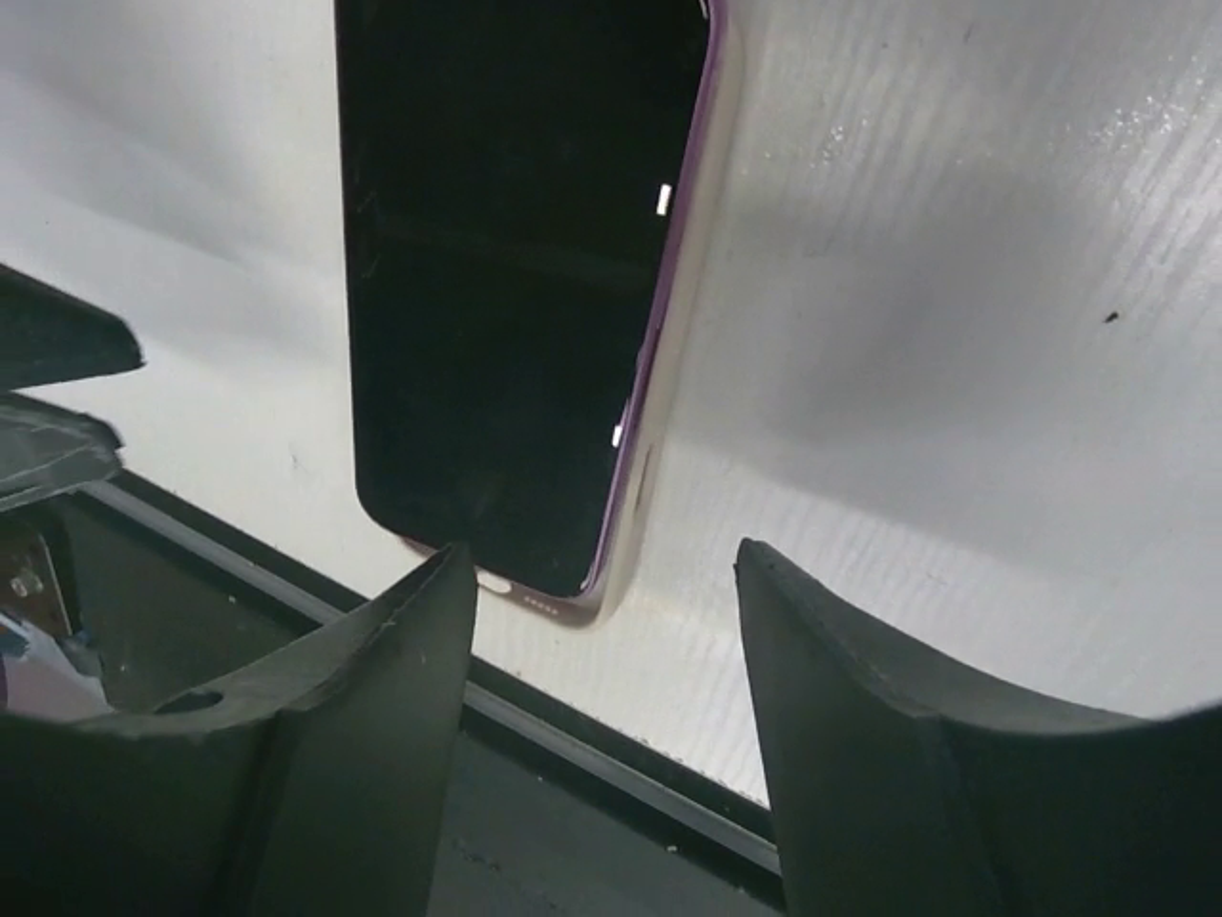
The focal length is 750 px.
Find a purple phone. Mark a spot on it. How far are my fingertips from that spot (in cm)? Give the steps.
Where the fingertips would meet: at (606, 556), depth ≈ 14.9 cm
Purple phone: at (537, 144), depth ≈ 14.0 cm
Forward = object depth - fingertip depth = 14.0 - 14.9 = -0.9 cm
Right of the fingertips ≈ -1.3 cm
Down from the fingertips ≈ -7.9 cm
Distance = √(forward² + right² + down²) = √((-0.9)² + (-1.3)² + (-7.9)²) = 8.1 cm
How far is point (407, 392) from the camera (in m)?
0.180
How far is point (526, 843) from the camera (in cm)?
26.8
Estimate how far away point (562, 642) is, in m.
0.220
